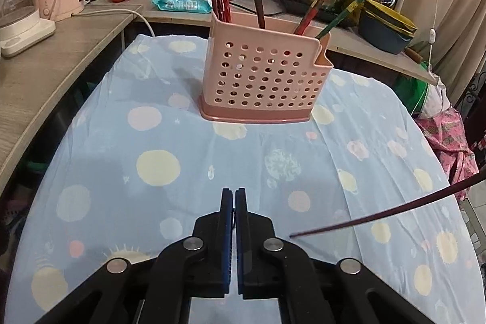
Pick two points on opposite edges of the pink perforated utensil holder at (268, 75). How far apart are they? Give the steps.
Actual span ≈ 15.8 cm
Edges: (260, 123), (275, 19)
Span in the image = √((275 − 260)² + (123 − 19)²) = 105 px
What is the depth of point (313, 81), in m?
0.349
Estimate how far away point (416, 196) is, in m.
0.316
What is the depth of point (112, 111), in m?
0.327
